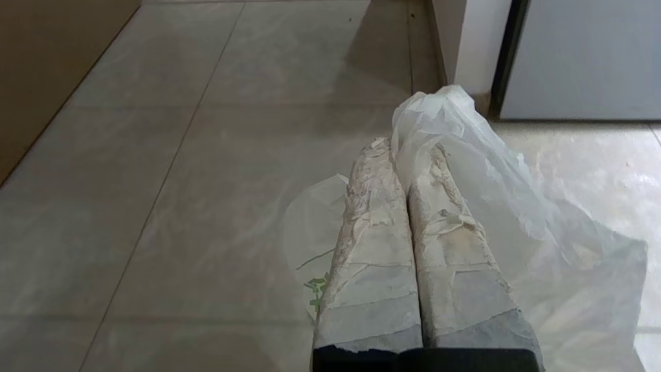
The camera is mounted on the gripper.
What's the extra depth of the spot at (280, 104) beyond the spot at (168, 324), in cm? Answer in JSON.
=> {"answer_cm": 37.6}
Say which is more distant from the camera: the spot at (54, 193) or the spot at (103, 343). Answer in JSON.
=> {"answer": "spot at (54, 193)"}
What is the depth value of the grey tiled floor located at (208, 134), in cm? Answer in JSON.
=> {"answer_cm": 112.6}
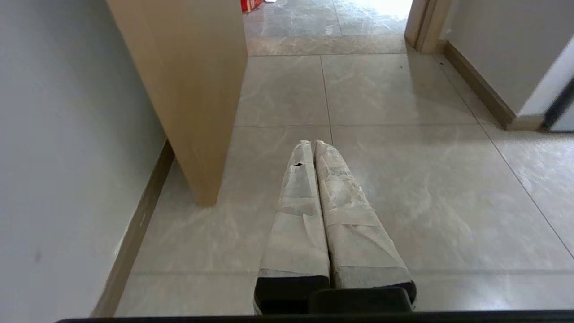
What's the extra depth of the spot at (261, 190) beyond the open wooden door located at (192, 80), in cm? Answer in JSON.
=> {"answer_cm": 25.0}
Say which is more distant from the camera: the spot at (489, 70) or the spot at (423, 57). Answer in JSON.
=> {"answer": "spot at (423, 57)"}
What is the depth value of the spot at (190, 202), in cm? Answer in JSON.
=> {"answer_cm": 94.0}
